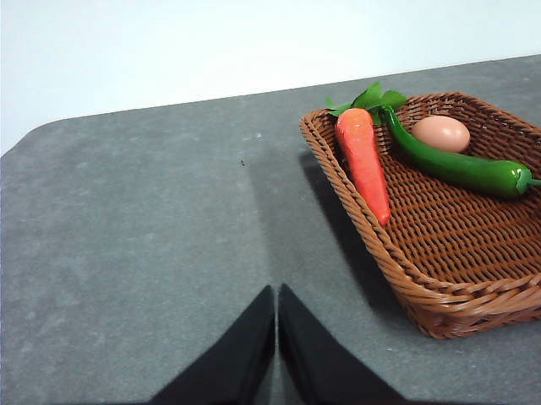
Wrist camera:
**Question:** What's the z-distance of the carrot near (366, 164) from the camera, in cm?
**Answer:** 34.9 cm

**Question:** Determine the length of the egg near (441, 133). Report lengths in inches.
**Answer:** 2.2 in

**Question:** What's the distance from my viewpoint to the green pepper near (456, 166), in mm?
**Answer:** 353 mm

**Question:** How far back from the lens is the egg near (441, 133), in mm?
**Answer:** 394 mm

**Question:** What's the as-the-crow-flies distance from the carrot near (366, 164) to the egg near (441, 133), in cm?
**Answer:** 10.5 cm

